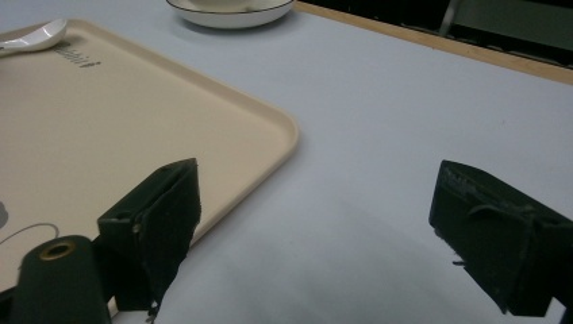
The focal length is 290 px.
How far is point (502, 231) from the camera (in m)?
0.069
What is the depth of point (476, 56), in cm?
37.8
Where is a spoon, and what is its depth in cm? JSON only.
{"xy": [30, 37], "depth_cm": 33.1}
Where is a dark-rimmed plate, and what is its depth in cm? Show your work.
Location: (230, 15)
Opposite edges: (177, 14), (284, 14)
Size in the image = 284 - 177 = 107 px
Real size ~ 13.4 cm
Distance from the camera = focal length * real size / size in the image = 290 * 13.4 / 107 = 36.3 cm
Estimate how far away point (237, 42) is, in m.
0.359
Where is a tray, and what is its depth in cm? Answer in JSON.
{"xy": [102, 115], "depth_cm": 24.9}
